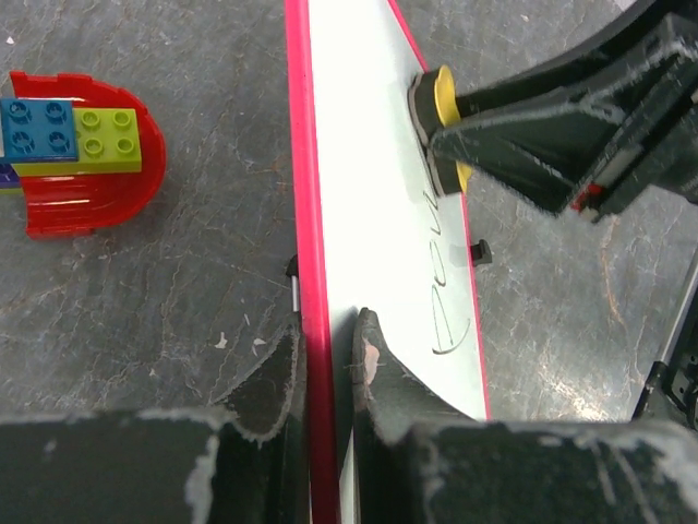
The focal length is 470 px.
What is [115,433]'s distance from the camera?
0.110 feet

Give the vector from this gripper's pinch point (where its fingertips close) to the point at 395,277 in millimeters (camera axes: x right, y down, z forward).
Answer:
(23, -13, 39)

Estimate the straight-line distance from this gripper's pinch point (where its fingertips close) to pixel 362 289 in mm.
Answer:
14

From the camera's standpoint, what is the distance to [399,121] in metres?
0.232

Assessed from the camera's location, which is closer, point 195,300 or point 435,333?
point 435,333

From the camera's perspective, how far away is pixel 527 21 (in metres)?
0.499

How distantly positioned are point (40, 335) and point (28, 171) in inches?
3.70

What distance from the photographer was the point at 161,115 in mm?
321

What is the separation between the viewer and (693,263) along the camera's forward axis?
540 millimetres

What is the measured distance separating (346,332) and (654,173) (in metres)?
0.170

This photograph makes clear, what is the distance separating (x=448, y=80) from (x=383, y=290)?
154mm

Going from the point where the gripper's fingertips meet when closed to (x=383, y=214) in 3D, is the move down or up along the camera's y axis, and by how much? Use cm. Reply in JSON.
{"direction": "up", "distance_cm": 3.8}

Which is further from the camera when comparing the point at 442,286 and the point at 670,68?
the point at 442,286

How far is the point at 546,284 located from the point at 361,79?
32.5cm

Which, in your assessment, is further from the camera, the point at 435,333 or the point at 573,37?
the point at 573,37

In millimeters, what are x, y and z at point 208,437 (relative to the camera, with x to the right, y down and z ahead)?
(-10, 13, 33)

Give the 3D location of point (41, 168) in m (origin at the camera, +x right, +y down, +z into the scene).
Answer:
(-0.166, -0.050, 0.249)

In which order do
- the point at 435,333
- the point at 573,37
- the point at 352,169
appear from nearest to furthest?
the point at 352,169
the point at 435,333
the point at 573,37

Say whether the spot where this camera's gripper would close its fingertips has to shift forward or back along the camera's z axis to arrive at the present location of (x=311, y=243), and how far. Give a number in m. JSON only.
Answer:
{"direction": "back", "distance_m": 0.024}

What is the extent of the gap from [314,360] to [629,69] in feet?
0.591

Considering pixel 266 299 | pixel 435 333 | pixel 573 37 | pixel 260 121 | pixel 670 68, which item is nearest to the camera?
pixel 670 68

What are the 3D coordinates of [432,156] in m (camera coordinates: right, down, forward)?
(0.048, -0.060, 0.271)

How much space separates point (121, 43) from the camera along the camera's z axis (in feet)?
1.045

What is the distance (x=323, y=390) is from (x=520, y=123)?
0.196 metres

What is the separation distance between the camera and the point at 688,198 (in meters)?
0.233

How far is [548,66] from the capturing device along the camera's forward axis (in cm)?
24.6

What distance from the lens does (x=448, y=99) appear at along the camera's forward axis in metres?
0.265
